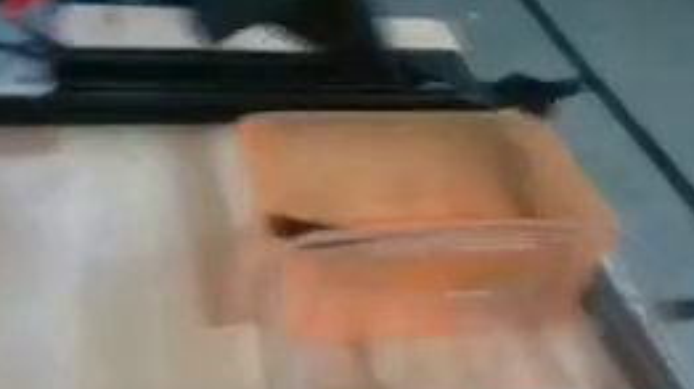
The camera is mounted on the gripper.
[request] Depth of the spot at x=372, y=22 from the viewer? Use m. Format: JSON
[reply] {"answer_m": 0.425}
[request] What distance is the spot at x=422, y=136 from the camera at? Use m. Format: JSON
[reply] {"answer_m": 0.538}
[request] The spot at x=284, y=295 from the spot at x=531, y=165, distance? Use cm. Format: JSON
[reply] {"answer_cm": 19.7}
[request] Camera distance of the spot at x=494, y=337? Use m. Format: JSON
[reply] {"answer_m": 0.461}
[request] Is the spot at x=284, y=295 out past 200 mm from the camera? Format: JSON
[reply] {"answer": true}
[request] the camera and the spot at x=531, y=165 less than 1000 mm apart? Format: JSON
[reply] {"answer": true}
